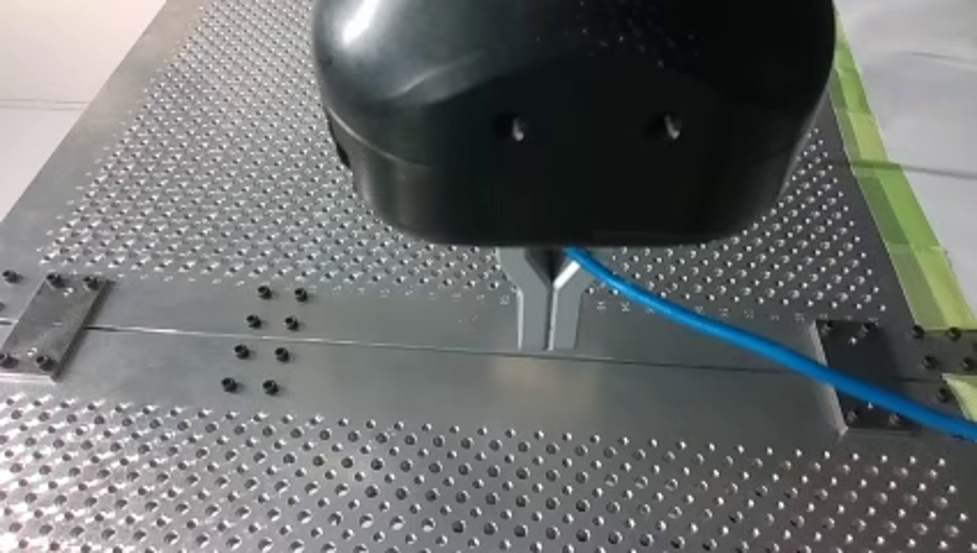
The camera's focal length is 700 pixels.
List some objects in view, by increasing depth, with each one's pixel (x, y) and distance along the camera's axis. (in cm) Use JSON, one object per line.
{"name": "metal bracket plate", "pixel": [40, 342], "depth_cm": 53.4}
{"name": "green tape", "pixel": [927, 277], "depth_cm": 60.3}

